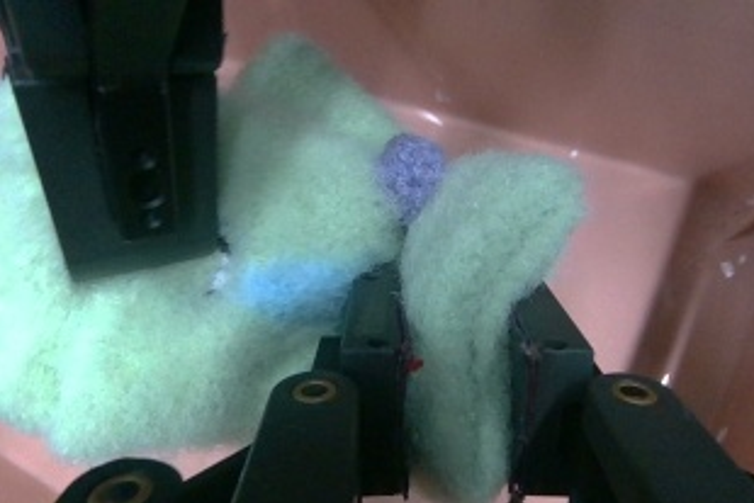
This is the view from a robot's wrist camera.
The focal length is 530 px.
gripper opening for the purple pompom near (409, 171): 1.1 cm
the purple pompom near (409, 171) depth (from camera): 9.2 cm
